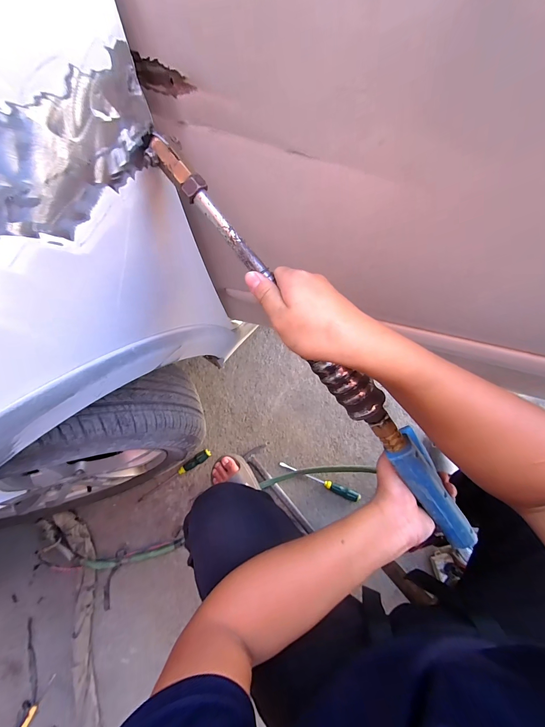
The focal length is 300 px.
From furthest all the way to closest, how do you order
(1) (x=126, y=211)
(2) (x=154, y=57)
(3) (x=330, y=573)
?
(3) (x=330, y=573), (1) (x=126, y=211), (2) (x=154, y=57)

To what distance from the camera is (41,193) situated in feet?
0.780

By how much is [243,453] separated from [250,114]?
2.727 feet

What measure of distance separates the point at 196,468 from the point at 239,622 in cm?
63.6

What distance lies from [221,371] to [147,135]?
30.47 inches

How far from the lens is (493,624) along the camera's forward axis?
16.11 inches

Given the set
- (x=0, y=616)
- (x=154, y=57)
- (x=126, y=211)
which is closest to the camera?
(x=154, y=57)

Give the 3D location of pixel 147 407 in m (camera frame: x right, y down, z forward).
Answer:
(-0.215, 0.075, 0.509)

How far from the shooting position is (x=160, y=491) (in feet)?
2.922

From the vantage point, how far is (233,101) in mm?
256

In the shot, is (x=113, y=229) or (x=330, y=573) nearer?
(x=113, y=229)

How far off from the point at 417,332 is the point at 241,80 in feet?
1.289

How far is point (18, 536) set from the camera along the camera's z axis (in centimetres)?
83.2

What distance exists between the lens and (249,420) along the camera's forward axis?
3.134 feet

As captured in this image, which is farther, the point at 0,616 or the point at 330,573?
the point at 0,616

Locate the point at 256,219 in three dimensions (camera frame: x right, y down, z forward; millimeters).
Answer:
(-20, -176, 363)

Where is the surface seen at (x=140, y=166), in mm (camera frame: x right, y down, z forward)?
(-125, -186, 280)

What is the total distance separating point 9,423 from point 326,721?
0.388 meters

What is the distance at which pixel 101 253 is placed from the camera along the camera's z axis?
0.303 metres

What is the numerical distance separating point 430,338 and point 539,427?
24.9 centimetres

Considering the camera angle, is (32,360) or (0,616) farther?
(0,616)

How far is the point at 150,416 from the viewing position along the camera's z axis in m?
0.511

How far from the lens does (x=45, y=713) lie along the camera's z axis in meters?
0.717
